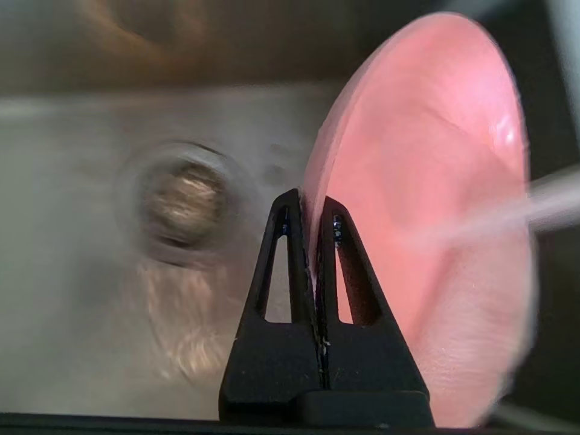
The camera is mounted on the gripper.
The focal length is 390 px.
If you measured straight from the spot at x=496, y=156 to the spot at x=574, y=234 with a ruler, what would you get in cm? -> About 16.0 centimeters.
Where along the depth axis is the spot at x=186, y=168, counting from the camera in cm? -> 36.6 centimeters, roughly.
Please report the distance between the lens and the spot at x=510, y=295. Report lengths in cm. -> It's about 22.6 centimeters away.
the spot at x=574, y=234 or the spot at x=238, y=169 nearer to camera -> The closer one is the spot at x=574, y=234.
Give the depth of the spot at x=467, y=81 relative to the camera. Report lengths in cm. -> It's 18.9 centimeters away.
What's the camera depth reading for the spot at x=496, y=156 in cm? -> 21.4 centimeters from the camera.
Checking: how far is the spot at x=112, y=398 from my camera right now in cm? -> Around 31.8 centimeters.
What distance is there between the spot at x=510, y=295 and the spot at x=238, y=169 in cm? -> Roughly 25.9 centimeters in a straight line.
